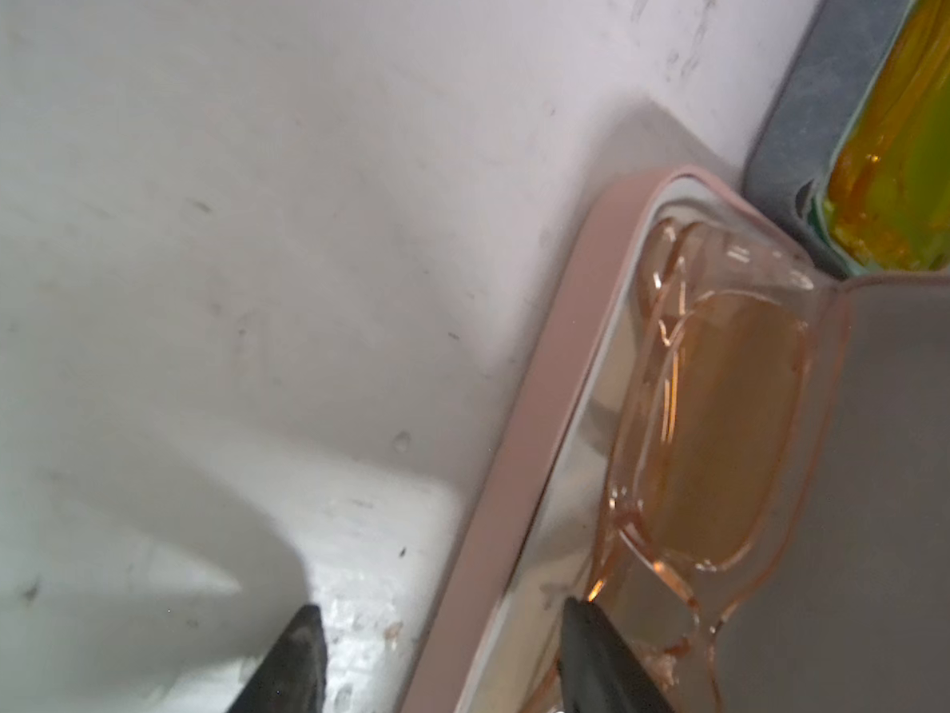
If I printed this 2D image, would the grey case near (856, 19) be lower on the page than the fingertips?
no
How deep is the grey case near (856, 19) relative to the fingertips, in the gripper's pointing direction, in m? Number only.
0.078
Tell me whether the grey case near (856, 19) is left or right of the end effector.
right
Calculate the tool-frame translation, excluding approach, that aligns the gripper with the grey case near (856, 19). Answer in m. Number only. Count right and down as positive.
[0.092, -0.091]
